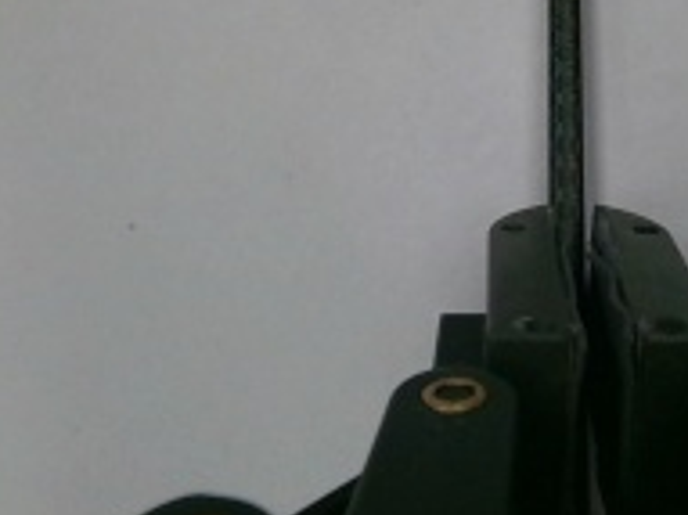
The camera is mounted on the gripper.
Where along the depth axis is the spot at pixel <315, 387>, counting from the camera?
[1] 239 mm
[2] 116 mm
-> 2
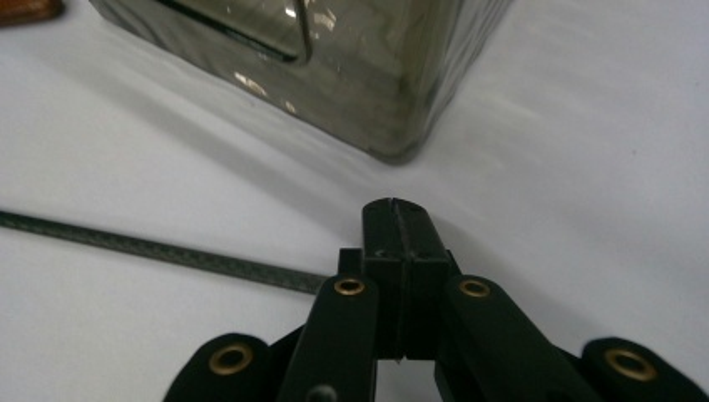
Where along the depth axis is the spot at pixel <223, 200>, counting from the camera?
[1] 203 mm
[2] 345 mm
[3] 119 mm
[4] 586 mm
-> 3
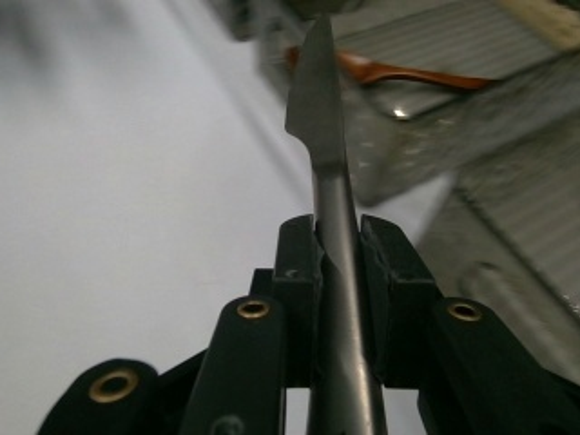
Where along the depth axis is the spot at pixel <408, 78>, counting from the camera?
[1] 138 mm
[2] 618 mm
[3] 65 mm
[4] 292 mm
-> 4
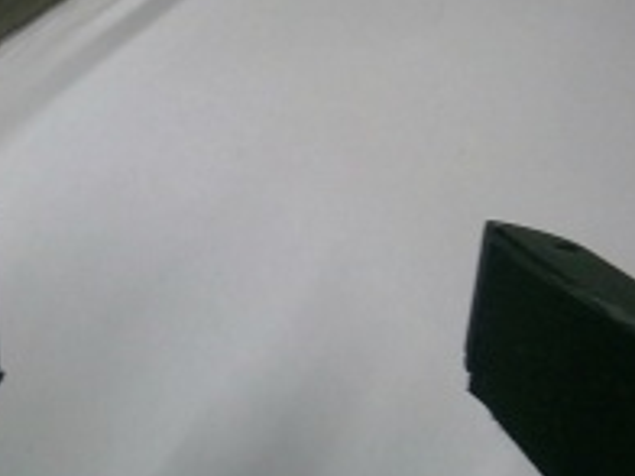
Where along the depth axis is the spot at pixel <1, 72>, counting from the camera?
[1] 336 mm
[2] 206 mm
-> 2
